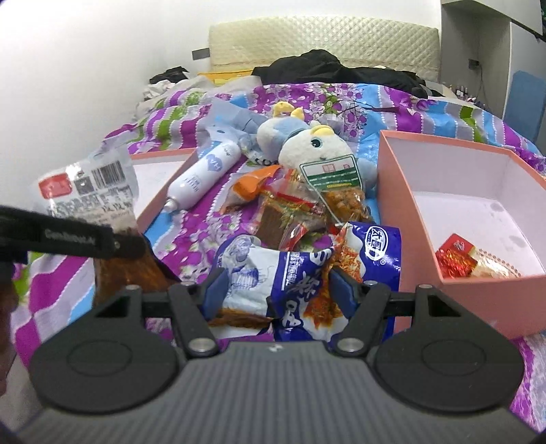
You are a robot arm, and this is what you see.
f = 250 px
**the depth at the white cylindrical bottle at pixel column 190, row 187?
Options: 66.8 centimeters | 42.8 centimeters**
42.8 centimeters

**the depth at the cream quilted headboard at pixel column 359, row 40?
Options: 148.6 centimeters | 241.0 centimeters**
148.6 centimeters

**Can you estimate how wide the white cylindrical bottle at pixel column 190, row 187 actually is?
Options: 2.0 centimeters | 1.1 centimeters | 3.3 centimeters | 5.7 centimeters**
5.7 centimeters

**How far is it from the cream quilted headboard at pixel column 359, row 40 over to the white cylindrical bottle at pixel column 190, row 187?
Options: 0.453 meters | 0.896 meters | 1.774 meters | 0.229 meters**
1.774 meters

